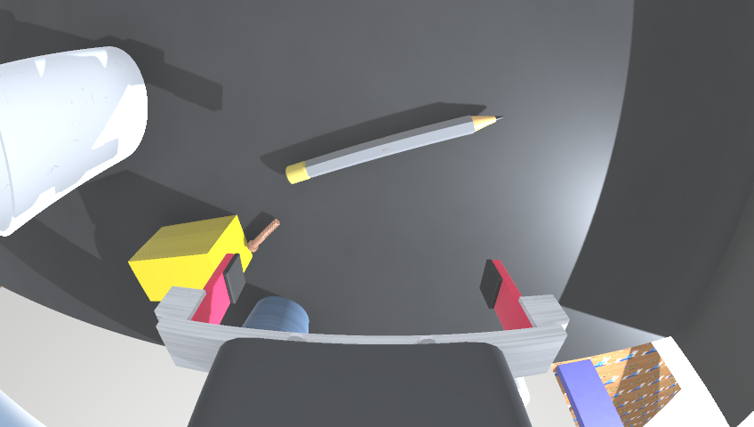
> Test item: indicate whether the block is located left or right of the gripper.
left
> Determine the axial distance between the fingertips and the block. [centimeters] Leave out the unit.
3.6
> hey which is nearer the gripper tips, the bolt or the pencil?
pencil
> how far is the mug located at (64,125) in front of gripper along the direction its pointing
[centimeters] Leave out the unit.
0.5
